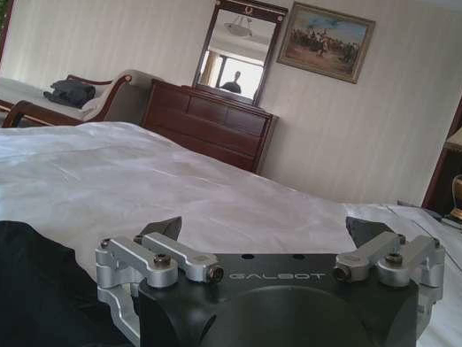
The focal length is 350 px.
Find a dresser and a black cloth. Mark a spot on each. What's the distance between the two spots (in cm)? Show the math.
Dresser: at (227, 130), depth ~ 307.1 cm
Black cloth: at (73, 93), depth ~ 325.0 cm
Offset across the image ~ 150.6 cm
Depth offset = 325.0 - 307.1 = 17.9 cm
Distance = sqrt(offset across the image**2 + depth offset**2) = sqrt(150.6**2 + 17.9**2) = 151.7 cm
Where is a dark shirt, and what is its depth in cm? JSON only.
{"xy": [231, 86], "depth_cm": 351.5}
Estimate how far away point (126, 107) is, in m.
3.19
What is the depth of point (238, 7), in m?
3.42
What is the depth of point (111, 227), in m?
0.61
